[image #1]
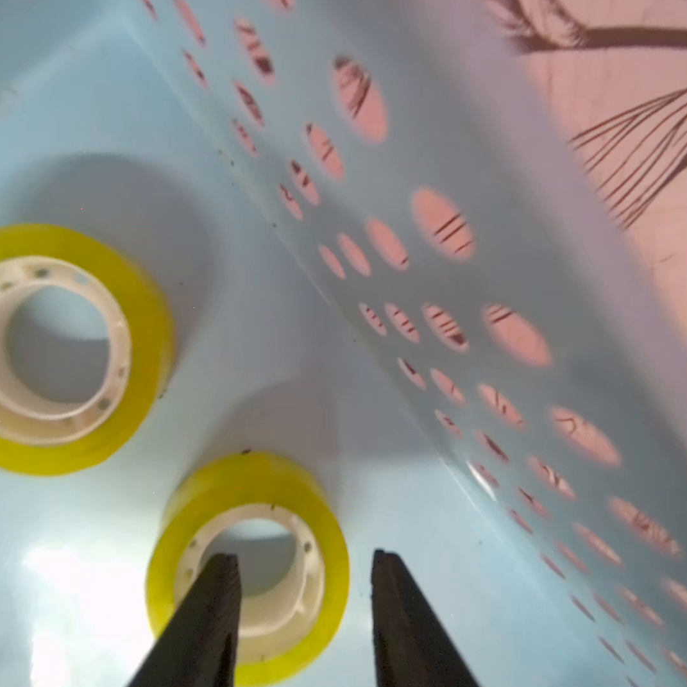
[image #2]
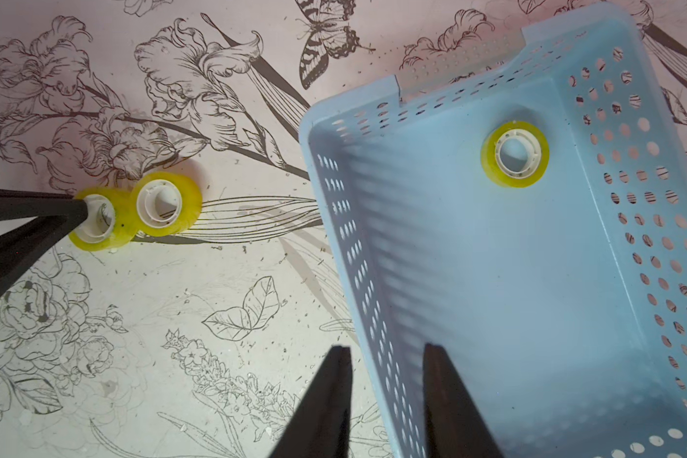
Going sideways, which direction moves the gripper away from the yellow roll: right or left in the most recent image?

left

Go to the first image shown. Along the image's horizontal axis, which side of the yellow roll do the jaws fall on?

right

